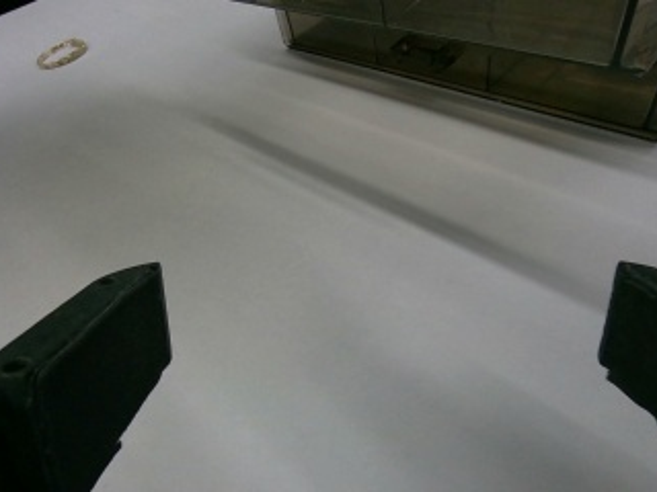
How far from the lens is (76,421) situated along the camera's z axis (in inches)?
2.52

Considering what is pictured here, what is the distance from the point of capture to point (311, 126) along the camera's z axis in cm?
24.1

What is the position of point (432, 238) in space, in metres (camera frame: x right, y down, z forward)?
(0.040, -0.003, 0.172)

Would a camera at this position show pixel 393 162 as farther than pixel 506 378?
Yes

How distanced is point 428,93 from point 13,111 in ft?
0.984

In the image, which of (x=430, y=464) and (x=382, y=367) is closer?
(x=430, y=464)

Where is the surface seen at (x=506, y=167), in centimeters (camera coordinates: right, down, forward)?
(7.7, -3.4, 19.0)

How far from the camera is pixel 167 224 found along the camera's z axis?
209 mm

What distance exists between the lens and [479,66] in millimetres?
219

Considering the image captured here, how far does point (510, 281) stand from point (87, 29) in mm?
459

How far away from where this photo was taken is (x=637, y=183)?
17.0 cm

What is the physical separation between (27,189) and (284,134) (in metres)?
0.149

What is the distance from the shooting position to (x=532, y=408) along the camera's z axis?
0.123 metres

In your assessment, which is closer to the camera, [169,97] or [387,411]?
[387,411]

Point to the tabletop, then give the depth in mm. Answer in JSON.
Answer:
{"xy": [339, 267], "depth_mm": 171}

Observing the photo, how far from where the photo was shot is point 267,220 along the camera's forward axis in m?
0.198

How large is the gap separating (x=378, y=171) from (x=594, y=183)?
0.089m

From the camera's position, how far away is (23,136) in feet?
0.987
